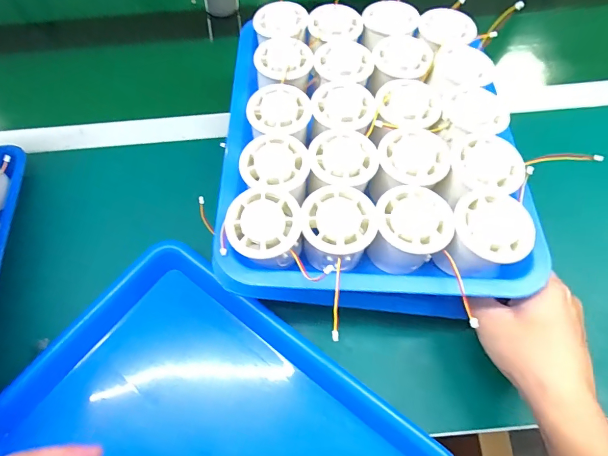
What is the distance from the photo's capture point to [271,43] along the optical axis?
37.9 cm

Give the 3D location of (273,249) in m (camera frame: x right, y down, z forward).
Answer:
(-0.023, 0.015, 0.275)

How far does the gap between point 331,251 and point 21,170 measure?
0.384 metres

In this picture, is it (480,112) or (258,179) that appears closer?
(258,179)

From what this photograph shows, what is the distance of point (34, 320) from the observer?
378mm

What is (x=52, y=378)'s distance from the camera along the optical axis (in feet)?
1.045

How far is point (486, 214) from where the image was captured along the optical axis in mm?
299

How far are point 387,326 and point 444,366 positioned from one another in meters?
0.063

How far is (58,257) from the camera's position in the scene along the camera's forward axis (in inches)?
16.34

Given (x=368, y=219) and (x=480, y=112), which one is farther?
(x=480, y=112)

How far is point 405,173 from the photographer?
319 mm

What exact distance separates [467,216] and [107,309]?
325 mm

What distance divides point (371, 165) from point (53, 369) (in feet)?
1.092

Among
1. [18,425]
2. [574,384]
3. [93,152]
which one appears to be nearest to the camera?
[574,384]

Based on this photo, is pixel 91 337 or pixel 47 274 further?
pixel 47 274

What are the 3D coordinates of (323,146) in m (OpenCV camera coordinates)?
(0.015, -0.069, 0.322)

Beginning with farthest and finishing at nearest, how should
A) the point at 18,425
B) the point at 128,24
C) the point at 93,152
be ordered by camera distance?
the point at 128,24 > the point at 93,152 > the point at 18,425

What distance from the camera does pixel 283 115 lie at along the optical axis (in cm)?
33.7

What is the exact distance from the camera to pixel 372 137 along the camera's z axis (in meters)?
0.331

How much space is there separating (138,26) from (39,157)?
3.702ft

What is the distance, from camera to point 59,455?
21.9 centimetres

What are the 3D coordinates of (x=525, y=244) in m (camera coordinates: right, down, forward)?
(0.160, 0.012, 0.294)

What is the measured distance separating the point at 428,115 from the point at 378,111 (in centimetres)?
4.5
